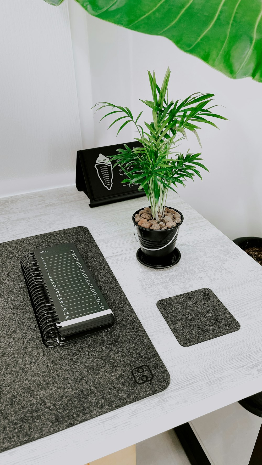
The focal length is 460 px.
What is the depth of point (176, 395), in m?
0.55
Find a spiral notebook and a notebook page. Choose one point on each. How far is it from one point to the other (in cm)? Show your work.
Spiral notebook: at (64, 295), depth ≈ 64.5 cm
Notebook page: at (71, 284), depth ≈ 66.4 cm
Gap across the image ≈ 1.5 cm
Depth gap = 66.4 - 64.5 = 1.9 cm
Total distance = √(gap across the image² + depth gap²) = √(1.5² + 1.9²) = 2.4 cm
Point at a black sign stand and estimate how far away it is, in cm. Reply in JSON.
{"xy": [103, 175], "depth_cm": 91.2}
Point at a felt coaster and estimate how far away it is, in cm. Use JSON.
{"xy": [196, 316], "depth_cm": 64.0}
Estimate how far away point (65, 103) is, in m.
0.94
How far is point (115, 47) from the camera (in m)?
0.94
